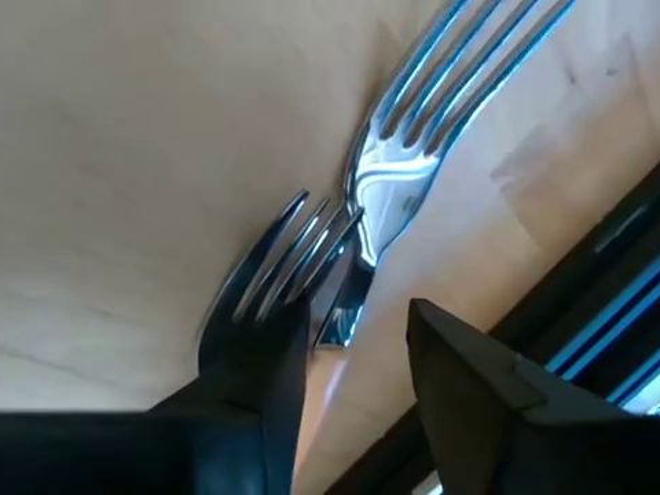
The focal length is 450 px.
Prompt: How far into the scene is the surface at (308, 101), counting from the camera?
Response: 84 millimetres

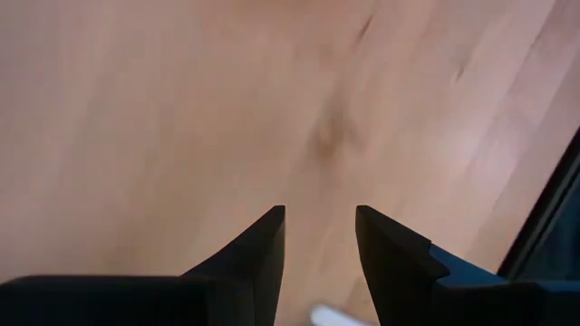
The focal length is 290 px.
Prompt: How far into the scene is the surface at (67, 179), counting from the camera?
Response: 192 millimetres

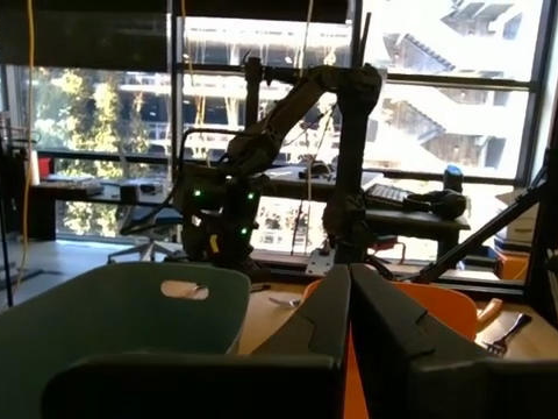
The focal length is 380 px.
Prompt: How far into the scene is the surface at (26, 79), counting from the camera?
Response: 3319 millimetres

